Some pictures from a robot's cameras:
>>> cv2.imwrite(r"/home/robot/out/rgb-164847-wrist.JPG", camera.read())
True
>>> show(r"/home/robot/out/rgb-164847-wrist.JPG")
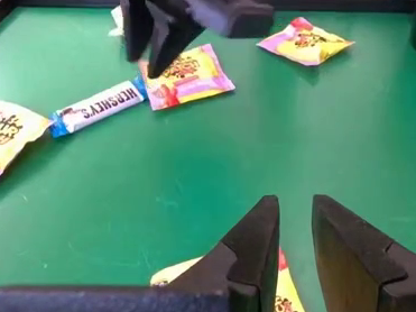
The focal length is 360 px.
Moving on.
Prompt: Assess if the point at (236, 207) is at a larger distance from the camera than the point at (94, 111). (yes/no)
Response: no

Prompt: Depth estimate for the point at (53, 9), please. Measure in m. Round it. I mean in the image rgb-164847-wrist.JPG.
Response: 0.51

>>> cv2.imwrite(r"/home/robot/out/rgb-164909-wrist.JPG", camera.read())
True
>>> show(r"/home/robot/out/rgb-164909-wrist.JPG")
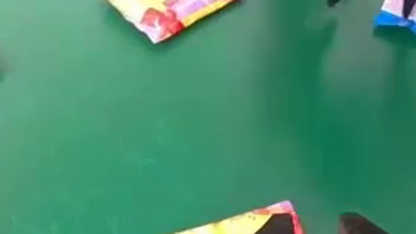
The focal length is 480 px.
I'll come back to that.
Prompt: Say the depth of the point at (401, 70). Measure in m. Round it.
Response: 0.29

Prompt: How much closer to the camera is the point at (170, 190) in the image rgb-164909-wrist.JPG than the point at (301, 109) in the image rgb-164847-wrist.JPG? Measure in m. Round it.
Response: 0.07

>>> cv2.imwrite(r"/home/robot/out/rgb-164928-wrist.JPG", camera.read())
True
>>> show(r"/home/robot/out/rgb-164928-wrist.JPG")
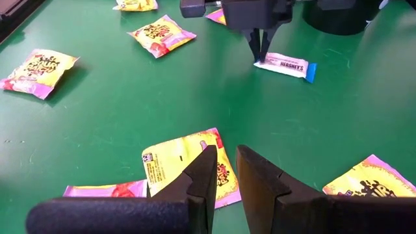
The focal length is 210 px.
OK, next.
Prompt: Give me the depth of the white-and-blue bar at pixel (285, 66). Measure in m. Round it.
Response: 0.30

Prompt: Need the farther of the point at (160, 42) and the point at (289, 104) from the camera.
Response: point at (160, 42)

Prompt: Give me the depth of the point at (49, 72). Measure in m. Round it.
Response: 0.28

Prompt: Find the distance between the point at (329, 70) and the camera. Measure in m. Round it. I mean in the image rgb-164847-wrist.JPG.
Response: 0.36

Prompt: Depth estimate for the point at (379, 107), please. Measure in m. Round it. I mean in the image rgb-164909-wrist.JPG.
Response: 0.27

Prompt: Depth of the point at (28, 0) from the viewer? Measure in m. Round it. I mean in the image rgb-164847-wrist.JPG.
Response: 0.52

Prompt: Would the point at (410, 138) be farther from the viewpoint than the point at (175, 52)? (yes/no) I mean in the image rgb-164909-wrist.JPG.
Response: no

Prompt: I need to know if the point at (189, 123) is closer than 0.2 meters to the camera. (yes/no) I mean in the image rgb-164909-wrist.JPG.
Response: no

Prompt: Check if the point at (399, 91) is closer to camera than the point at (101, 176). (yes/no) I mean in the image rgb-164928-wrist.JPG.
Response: no

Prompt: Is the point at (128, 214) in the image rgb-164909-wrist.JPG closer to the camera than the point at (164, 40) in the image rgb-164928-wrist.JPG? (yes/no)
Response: yes

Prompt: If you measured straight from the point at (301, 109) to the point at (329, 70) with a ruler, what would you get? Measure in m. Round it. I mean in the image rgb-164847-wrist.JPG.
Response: 0.07

